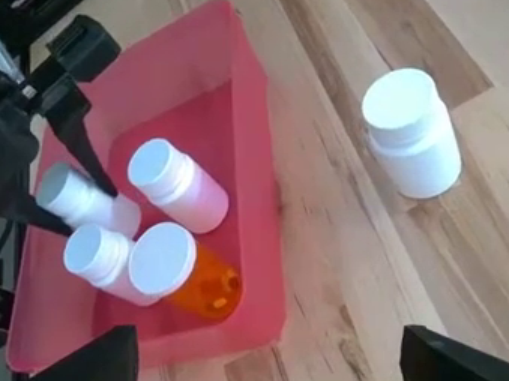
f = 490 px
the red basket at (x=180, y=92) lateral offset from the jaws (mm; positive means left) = 55
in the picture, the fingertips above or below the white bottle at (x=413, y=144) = below
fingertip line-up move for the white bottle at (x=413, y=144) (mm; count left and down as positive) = -80, -25
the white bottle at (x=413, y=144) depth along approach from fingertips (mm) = 152
